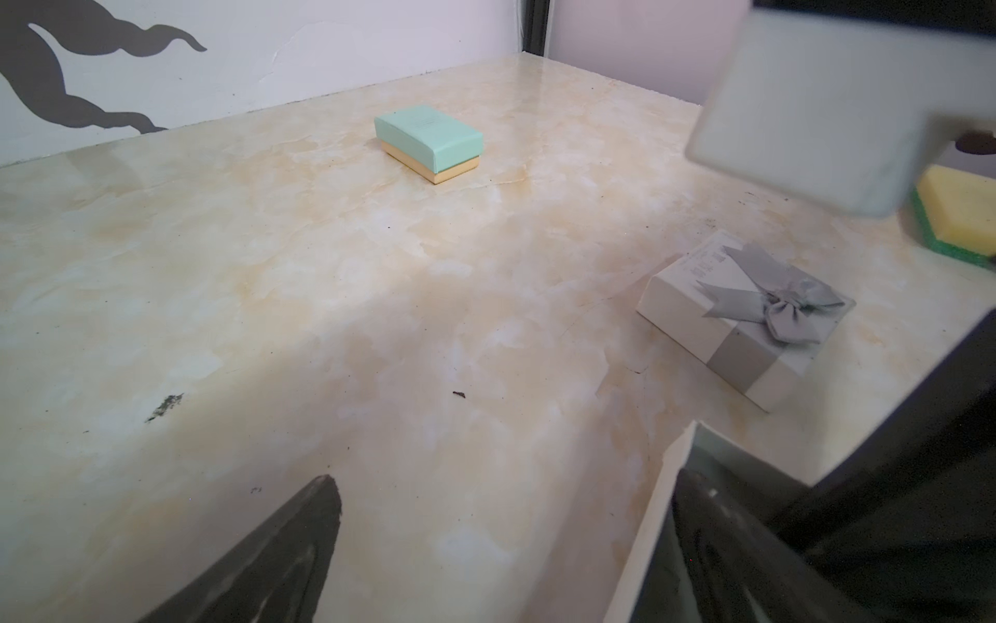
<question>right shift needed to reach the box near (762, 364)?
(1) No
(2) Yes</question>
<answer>2</answer>
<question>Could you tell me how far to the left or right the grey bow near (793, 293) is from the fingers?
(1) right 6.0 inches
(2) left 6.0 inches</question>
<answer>1</answer>
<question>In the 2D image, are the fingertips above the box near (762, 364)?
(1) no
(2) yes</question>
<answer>1</answer>
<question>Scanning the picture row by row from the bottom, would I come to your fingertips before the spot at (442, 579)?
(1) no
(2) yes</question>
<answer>1</answer>
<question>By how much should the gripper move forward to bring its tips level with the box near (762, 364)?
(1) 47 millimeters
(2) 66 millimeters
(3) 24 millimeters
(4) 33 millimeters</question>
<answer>2</answer>
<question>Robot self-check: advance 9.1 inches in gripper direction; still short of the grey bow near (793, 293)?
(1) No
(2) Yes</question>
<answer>1</answer>
